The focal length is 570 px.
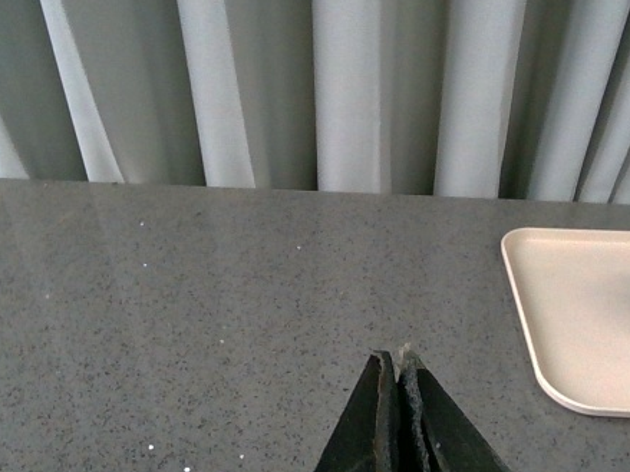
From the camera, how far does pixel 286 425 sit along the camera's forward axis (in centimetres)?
36.8

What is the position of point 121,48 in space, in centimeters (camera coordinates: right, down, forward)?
(-19.4, -18.9, 58.6)

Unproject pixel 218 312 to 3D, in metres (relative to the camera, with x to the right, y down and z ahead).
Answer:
(-0.078, 0.063, 0.472)

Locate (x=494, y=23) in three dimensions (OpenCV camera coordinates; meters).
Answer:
(0.165, -0.195, 0.522)

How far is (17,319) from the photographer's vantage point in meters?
0.471

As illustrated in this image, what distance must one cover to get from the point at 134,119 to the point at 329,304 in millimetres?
322

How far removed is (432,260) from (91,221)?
1.159 ft

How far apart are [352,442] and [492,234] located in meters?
0.525

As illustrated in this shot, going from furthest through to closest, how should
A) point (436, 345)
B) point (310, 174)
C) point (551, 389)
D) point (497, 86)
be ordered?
point (310, 174) → point (497, 86) → point (436, 345) → point (551, 389)

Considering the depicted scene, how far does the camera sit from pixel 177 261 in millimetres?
537

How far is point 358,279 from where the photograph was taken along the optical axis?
19.96 inches

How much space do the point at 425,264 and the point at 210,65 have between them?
0.287m

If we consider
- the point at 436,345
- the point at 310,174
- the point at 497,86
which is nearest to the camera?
the point at 436,345

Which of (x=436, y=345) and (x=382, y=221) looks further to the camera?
(x=382, y=221)

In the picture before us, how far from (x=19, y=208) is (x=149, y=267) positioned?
208mm

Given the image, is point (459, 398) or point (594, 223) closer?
point (459, 398)

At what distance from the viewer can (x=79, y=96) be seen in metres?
0.601

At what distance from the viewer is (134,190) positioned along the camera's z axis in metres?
0.667

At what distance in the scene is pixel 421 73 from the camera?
23.21 inches

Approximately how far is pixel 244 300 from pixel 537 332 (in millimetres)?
238

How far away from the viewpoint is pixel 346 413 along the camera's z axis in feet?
0.263

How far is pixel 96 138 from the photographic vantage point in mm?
633

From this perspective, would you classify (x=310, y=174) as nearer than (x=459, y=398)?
No
